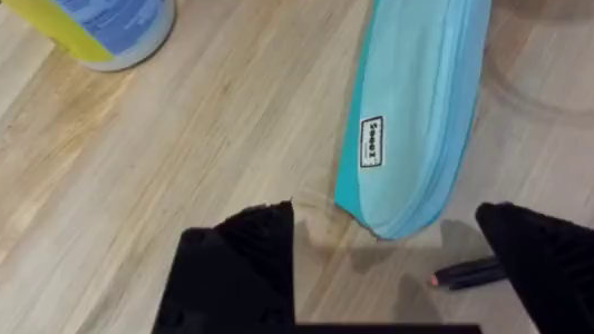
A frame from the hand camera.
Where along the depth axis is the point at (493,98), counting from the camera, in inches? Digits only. 12
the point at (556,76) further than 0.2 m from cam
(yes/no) Yes.
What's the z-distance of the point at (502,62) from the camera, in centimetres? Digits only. 32
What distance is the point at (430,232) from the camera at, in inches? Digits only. 11
